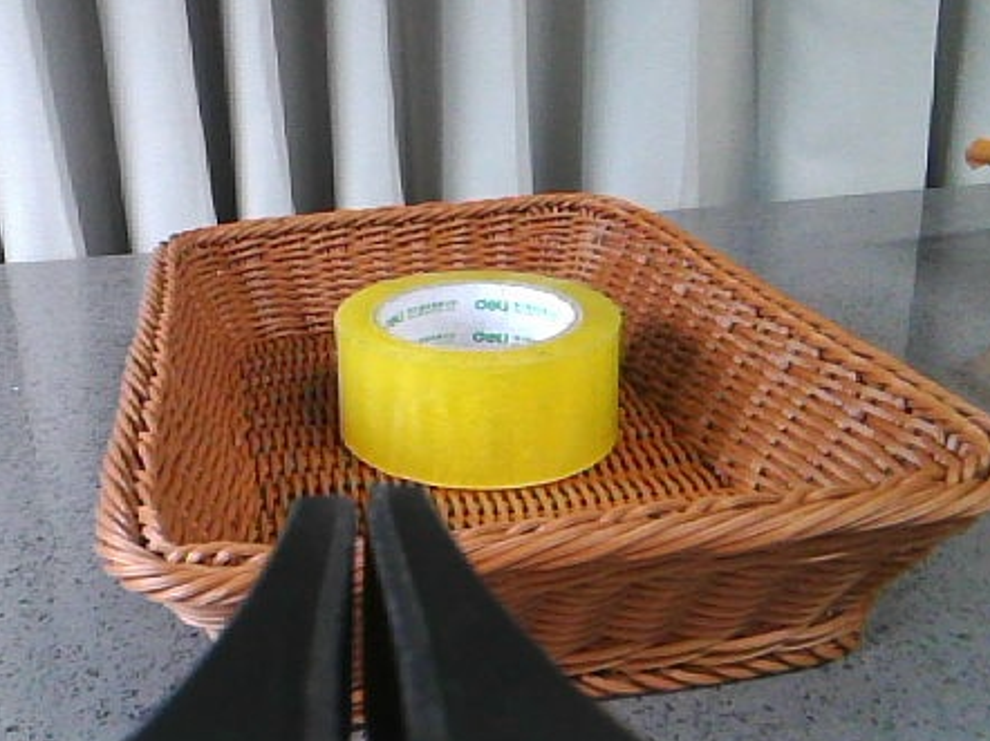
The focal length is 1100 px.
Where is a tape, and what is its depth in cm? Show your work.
Pixel: (478, 377)
Endpoints: (339, 379), (617, 379)
Size in the image = 617 - 339 = 278 px
Physical size ~ 10.3 cm
Distance from the camera = focal length * physical size / size in the image = 1100 * 10.3 / 278 = 40.8 cm
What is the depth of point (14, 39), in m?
0.695
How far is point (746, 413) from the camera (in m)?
0.397
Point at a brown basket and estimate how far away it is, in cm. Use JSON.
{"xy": [791, 466], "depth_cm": 36.4}
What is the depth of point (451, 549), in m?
0.099
